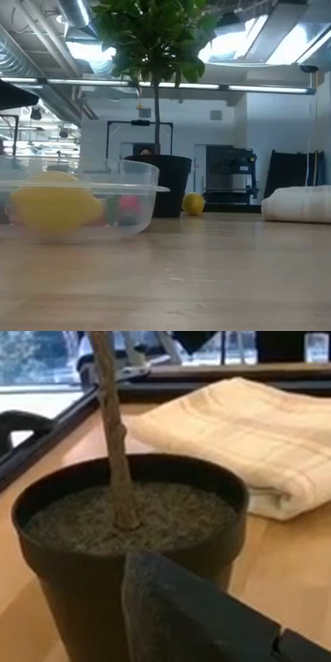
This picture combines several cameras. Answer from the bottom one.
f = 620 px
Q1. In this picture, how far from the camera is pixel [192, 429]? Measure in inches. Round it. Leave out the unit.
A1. 23

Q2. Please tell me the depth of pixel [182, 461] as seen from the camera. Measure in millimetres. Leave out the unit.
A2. 382

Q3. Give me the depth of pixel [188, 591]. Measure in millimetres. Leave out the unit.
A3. 91

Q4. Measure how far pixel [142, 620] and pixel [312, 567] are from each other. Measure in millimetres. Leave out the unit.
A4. 365

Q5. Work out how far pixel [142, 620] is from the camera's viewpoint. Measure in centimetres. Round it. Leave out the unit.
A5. 10

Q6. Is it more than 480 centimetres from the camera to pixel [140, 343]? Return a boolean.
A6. false

